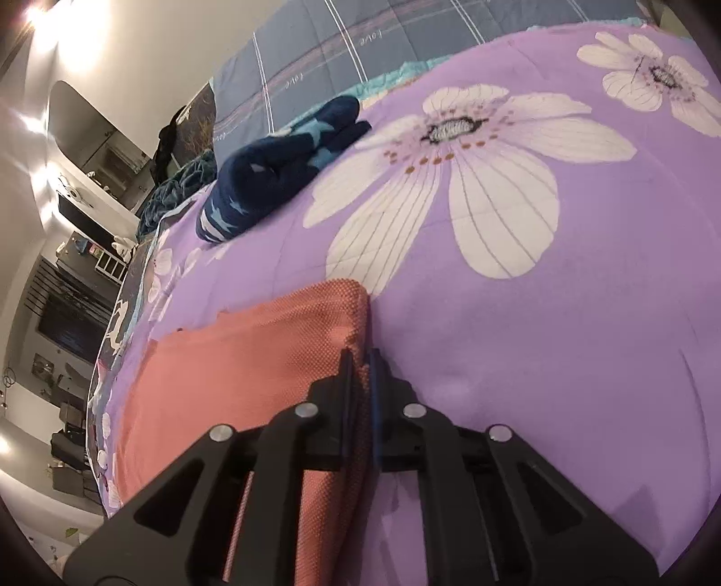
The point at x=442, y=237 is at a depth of 11.6 centimetres.
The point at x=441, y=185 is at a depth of 13.4 centimetres.
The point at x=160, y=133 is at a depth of 91.8 centimetres.
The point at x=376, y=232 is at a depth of 14.5 centimetres.
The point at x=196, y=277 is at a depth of 34.9 centimetres.
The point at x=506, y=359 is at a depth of 7.8 centimetres.
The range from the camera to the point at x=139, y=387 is 28.6 centimetres.
